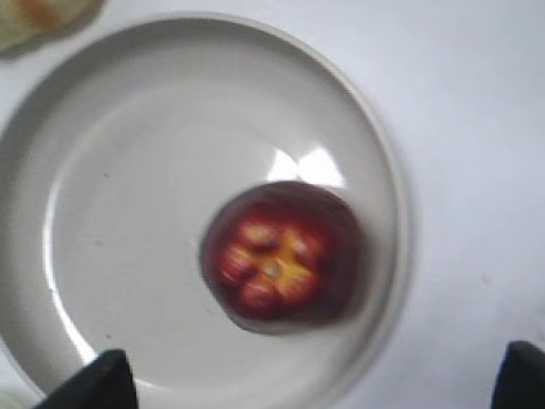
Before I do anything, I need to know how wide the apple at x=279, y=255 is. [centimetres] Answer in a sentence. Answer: The real-world width of the apple at x=279, y=255 is close to 7.2 cm.
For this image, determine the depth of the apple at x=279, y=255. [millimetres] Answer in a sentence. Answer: The apple at x=279, y=255 appears at a camera distance of 258 mm.
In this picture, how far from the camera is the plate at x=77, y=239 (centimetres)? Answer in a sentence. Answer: The plate at x=77, y=239 appears at a camera distance of 31.8 cm.
